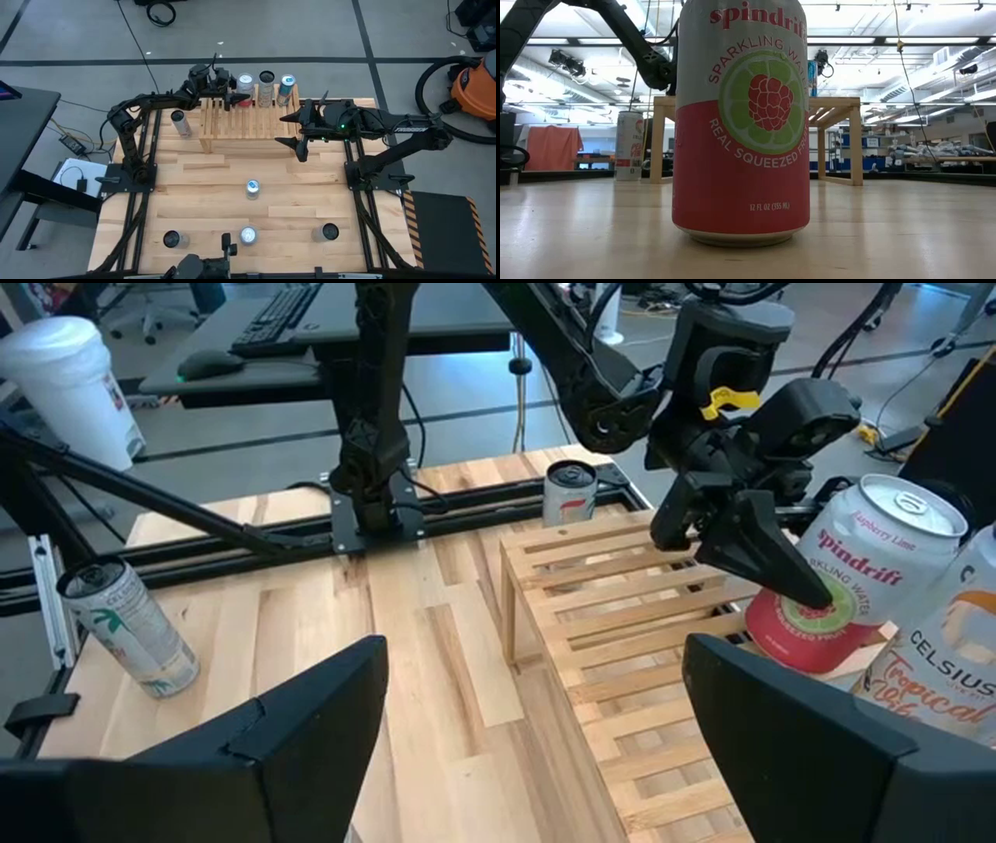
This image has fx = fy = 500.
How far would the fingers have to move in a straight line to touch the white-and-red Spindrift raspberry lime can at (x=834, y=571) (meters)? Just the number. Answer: 0.249
